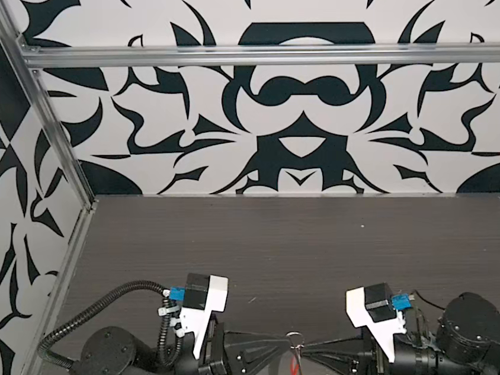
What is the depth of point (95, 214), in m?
1.217
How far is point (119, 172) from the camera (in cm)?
121.7
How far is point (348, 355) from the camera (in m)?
0.515
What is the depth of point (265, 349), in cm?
54.5
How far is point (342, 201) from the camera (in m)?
1.250
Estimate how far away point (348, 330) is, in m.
0.532
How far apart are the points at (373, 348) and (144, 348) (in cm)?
26.0
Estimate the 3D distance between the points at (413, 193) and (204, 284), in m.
0.918
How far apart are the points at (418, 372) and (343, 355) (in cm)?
8.5
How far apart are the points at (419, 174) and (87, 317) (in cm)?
101.8
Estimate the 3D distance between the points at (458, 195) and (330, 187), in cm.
36.0
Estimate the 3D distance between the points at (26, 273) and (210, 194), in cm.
49.7
